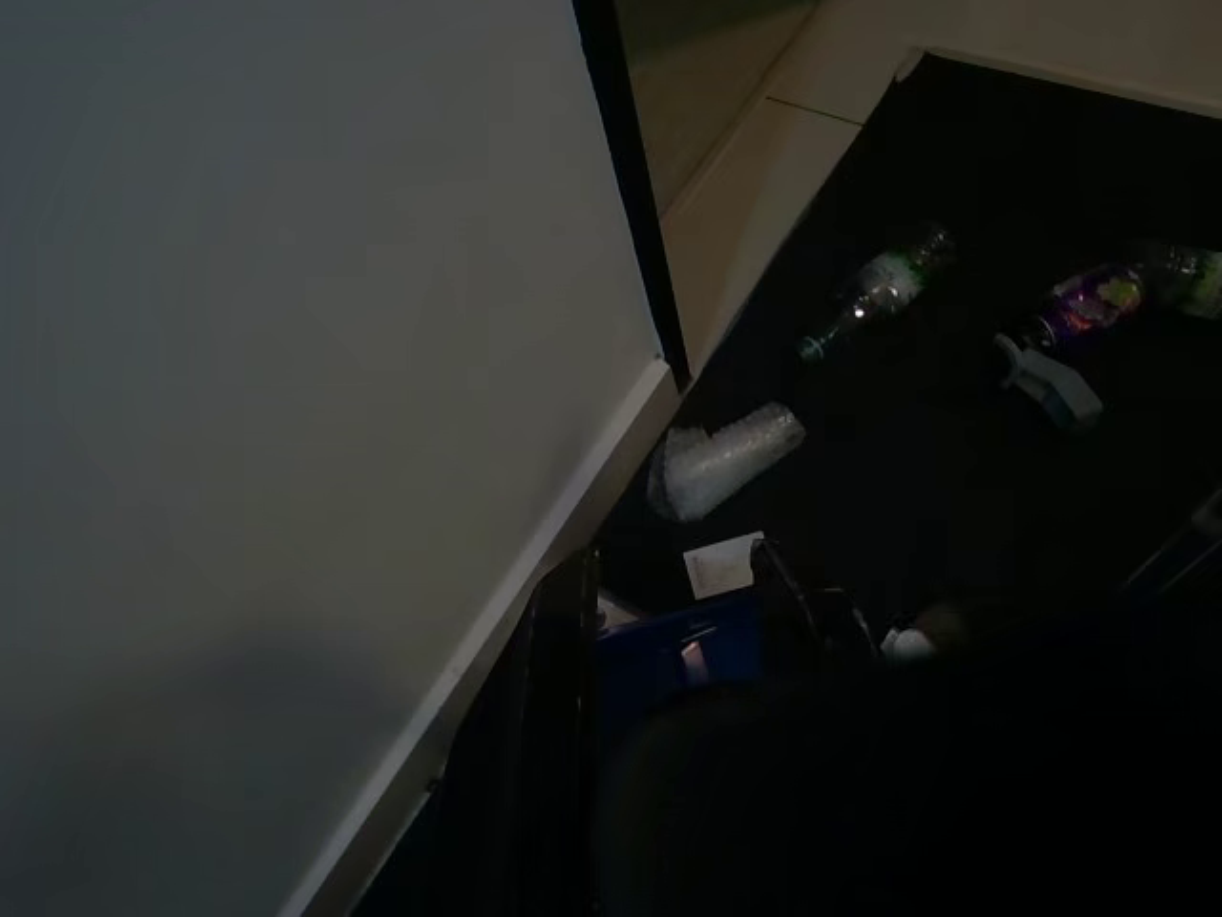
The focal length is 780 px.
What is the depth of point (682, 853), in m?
0.069
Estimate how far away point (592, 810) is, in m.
0.089
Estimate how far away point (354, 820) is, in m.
0.614
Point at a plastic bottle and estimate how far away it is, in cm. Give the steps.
Location: (892, 277)
Endpoints: (809, 361), (942, 229)
Span in pixels = √((942 − 809)² + (361 − 229)²) = 187 px
True span ≈ 18.3 cm
Depth = focal length × true span / span in pixels = 780 × 18.3 / 187 = 76.3 cm
